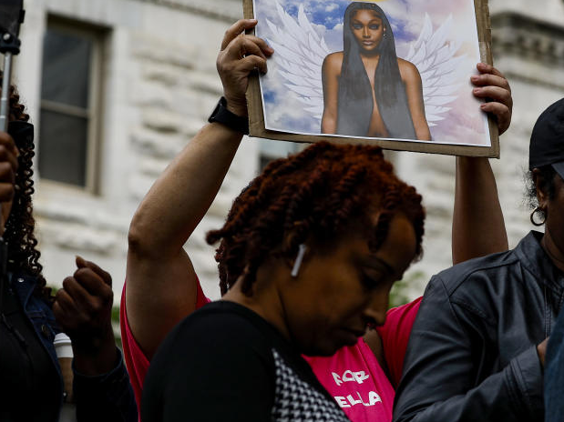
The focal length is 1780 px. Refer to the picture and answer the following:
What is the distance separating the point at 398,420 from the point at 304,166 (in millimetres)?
746

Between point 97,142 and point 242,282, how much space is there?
14442mm

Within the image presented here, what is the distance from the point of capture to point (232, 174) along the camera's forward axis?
18288 mm

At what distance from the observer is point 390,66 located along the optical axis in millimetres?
4732

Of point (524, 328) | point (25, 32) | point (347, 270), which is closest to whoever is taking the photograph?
point (347, 270)

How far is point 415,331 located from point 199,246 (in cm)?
1331

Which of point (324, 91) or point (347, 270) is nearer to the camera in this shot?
point (347, 270)

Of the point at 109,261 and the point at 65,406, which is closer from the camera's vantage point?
the point at 65,406

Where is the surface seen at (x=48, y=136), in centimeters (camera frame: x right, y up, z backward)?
(-233, 74, -1780)

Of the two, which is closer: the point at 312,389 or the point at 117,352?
the point at 312,389

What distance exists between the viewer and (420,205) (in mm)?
3744

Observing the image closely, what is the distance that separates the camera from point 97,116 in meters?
18.1

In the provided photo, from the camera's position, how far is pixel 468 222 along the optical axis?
16.8 feet

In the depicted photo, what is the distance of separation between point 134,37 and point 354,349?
534 inches

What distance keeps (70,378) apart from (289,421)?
1.22 m

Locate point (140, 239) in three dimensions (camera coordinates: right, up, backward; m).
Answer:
(-0.38, -0.08, -4.74)

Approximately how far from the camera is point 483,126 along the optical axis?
466 cm

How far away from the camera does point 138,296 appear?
186 inches

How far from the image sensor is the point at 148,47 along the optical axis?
18.2 m

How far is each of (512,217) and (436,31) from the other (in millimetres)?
14884

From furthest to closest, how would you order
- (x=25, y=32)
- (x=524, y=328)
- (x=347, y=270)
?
(x=25, y=32)
(x=524, y=328)
(x=347, y=270)

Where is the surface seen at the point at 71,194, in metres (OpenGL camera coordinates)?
(-2.08, 0.17, -17.59)

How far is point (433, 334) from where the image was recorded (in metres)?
4.29
